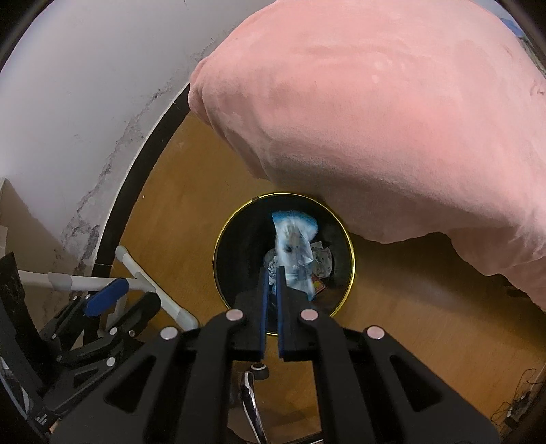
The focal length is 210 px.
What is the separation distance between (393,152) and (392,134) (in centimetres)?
1.9

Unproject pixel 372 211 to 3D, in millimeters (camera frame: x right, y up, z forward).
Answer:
(131, 17, 260)

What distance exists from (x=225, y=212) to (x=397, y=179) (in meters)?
0.59

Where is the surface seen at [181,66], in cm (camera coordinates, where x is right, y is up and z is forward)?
(-41.9, 71.3, 68.2)

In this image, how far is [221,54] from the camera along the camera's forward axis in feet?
0.85

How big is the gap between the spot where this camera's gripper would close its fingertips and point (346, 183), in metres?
0.16

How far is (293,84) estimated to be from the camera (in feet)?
0.69

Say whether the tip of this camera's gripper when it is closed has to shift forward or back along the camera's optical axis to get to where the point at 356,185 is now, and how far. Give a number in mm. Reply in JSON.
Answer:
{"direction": "forward", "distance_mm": 95}

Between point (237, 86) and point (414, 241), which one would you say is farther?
point (414, 241)

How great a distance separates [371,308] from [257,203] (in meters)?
0.44

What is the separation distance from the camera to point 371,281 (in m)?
0.54

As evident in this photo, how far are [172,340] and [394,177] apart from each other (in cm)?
22.0

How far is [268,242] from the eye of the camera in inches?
22.75

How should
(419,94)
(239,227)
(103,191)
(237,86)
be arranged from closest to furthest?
(419,94) < (237,86) < (239,227) < (103,191)

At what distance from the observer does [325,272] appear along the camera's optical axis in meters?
0.56

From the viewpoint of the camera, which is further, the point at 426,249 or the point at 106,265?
the point at 106,265

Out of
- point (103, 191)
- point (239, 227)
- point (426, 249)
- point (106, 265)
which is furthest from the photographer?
point (106, 265)

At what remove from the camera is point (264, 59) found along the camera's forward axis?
8.89 inches

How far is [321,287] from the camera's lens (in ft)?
1.81

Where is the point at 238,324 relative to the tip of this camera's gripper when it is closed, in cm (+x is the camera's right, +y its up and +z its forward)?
(-1.5, -0.3, -5.3)

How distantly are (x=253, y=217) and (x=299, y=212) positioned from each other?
9.3 cm

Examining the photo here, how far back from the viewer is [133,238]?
78.5cm

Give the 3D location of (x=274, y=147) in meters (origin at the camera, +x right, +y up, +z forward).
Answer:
(0.000, 0.097, 0.255)

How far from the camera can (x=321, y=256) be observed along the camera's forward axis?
57.1cm

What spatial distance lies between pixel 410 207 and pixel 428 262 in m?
0.45

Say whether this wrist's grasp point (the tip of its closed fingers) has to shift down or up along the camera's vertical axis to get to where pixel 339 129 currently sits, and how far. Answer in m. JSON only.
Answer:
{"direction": "up", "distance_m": 0.135}

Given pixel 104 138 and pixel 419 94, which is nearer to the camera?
pixel 419 94
